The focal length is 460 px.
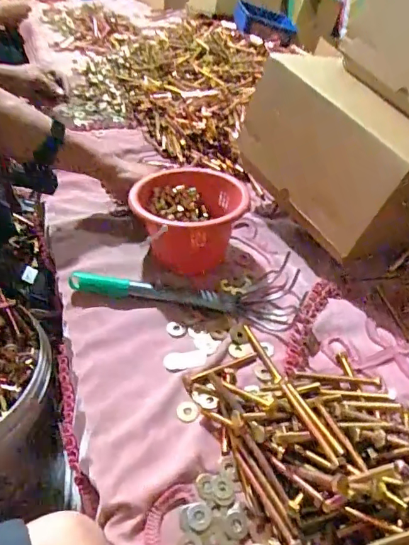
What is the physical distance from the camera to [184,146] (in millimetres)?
948

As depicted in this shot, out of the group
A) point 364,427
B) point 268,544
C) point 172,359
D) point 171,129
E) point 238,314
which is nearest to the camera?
point 268,544

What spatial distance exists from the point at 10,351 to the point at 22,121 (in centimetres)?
34.4

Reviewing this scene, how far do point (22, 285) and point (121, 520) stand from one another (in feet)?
2.441

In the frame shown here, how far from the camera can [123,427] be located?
0.540 m

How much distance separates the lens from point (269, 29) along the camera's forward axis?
4.915ft

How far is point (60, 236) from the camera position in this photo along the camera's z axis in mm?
788

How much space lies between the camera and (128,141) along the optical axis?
960mm

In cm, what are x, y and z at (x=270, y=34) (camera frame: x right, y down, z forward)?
(21.6, -78.2, 150.9)

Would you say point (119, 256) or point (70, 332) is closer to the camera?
point (70, 332)

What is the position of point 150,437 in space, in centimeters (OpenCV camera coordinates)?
(-6.2, 18.9, 52.9)

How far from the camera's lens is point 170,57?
1147mm

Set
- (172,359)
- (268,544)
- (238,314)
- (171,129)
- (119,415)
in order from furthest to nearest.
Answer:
(171,129) → (238,314) → (172,359) → (119,415) → (268,544)

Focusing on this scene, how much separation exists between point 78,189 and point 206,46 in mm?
641

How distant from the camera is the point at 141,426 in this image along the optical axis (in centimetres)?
53.8

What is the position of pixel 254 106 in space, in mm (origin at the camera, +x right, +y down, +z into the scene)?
(85, -284, 786)

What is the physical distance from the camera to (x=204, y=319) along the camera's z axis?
25.89 inches

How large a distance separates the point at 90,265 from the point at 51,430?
1.006ft

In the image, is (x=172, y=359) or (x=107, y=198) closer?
(x=172, y=359)

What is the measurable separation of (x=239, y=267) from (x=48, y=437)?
0.441 meters

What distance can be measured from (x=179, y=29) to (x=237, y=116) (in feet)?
2.046

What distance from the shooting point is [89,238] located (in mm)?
782

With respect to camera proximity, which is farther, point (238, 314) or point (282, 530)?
point (238, 314)
